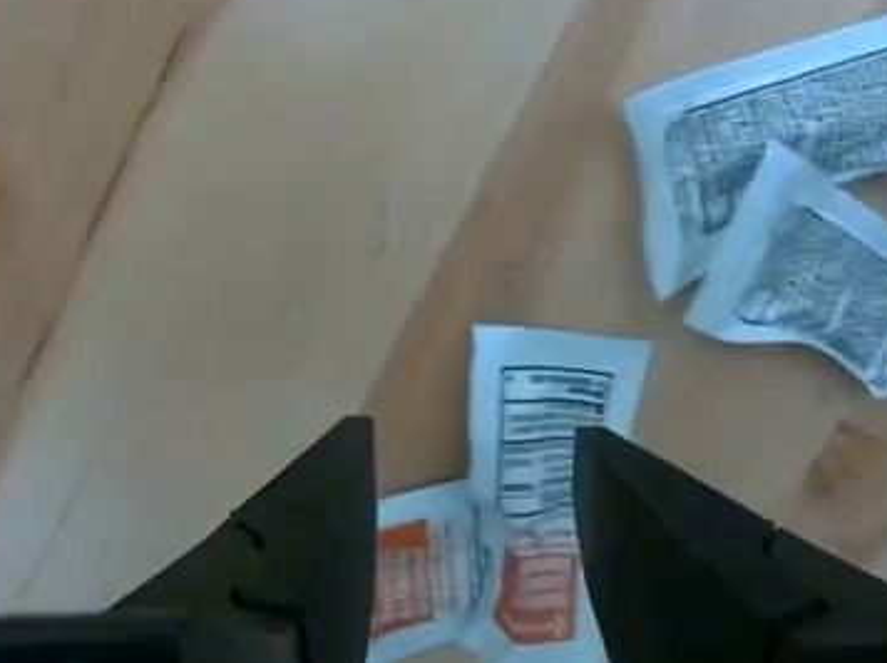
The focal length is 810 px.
Input: The small white packet at (828, 284) would fall on which page of a book spread, left or right, if the image is printed mirrored?
Output: Left.
Input: Compared with panning left, does panning the camera right carry more or less chance of the small white packet at (828, 284) blocking the middle of the view?
Output: More.
